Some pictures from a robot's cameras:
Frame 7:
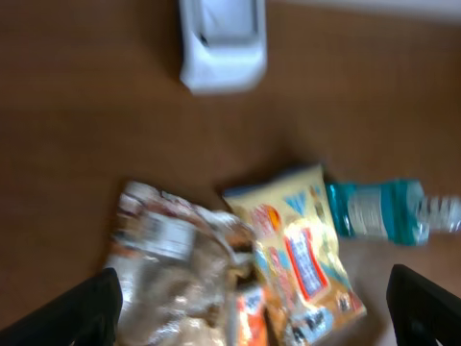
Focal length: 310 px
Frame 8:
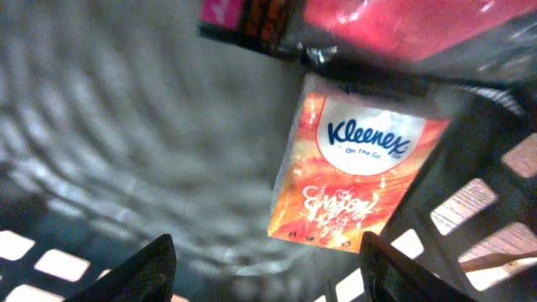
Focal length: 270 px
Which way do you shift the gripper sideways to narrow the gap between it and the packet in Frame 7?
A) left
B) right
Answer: B
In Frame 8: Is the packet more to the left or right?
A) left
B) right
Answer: B
